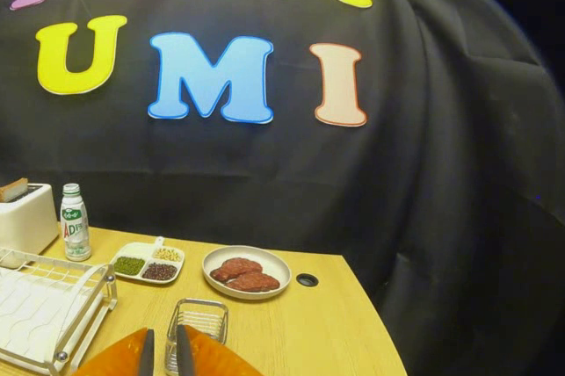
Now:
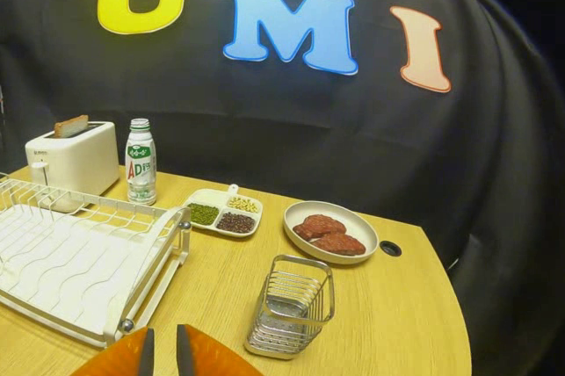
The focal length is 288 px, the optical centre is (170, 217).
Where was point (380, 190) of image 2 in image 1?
[300, 226]
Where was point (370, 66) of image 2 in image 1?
[285, 111]
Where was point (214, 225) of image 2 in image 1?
[140, 275]
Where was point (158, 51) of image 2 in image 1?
[91, 111]
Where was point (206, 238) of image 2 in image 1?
[132, 286]
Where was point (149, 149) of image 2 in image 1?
[80, 212]
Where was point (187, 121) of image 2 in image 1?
[117, 179]
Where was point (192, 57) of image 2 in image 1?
[121, 117]
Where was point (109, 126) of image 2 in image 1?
[46, 189]
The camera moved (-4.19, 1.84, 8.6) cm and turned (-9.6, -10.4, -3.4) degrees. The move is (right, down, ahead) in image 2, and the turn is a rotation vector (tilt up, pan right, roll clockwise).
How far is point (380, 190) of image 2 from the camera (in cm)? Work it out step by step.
Match in image 1: (300, 226)
Lens distortion: too large to triangulate
Estimated depth ≈ 64.8 cm
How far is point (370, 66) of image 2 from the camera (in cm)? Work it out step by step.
Match in image 1: (285, 111)
Lens distortion: too large to triangulate
Estimated depth ≈ 49.5 cm
